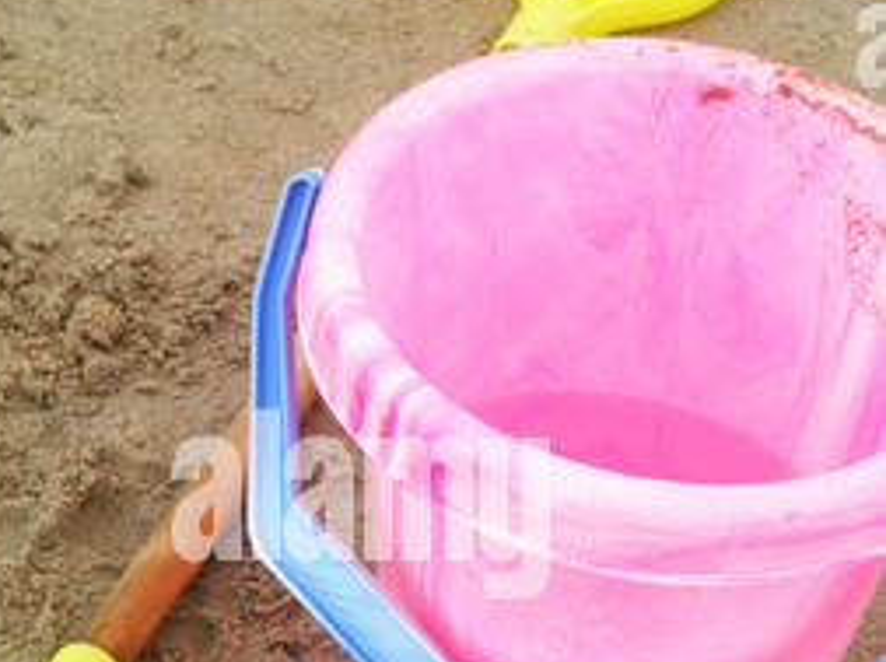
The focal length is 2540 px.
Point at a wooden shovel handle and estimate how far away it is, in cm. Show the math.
Position in the image: (183, 541)
Endpoints: (106, 653), (302, 352)
Size in pixels = sqrt((302 - 106)^2 + (653 - 352)^2) = 359 px
True size: about 10.1 cm
Depth = focal length * true size / size in pixels = 2540 * 10.1 / 359 = 71.5 cm
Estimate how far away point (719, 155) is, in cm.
64.8
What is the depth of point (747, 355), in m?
0.68
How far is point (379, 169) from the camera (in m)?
0.62
